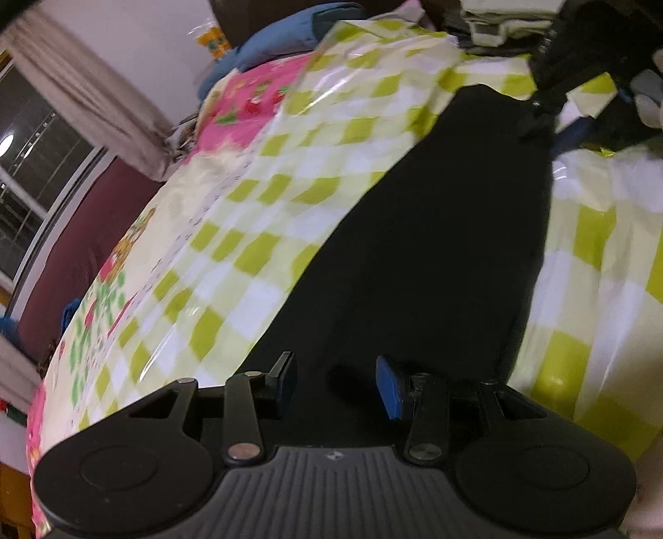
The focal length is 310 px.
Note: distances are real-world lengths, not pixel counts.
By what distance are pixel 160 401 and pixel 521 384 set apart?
0.16m

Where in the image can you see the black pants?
(435, 249)

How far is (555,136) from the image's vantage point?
0.18 m

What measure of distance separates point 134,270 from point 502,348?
728 millimetres

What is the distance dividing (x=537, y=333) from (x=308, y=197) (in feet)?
0.98

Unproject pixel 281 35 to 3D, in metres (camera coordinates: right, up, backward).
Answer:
(-0.117, 0.570, -0.514)

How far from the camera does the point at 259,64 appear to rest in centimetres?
64.5

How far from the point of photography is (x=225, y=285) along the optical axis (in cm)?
35.0

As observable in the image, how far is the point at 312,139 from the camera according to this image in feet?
1.47

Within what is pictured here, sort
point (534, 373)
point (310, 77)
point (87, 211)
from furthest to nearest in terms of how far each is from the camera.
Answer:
point (87, 211)
point (310, 77)
point (534, 373)

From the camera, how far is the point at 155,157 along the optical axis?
1578 mm

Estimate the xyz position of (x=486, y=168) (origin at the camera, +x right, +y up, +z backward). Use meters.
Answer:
(0.118, 0.093, -0.207)

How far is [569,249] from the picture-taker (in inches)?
5.97

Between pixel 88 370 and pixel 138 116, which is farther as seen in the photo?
pixel 138 116

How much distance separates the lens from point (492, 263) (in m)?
0.17

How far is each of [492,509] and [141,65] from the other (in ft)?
8.02

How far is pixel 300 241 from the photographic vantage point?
0.31m

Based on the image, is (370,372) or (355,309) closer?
(370,372)
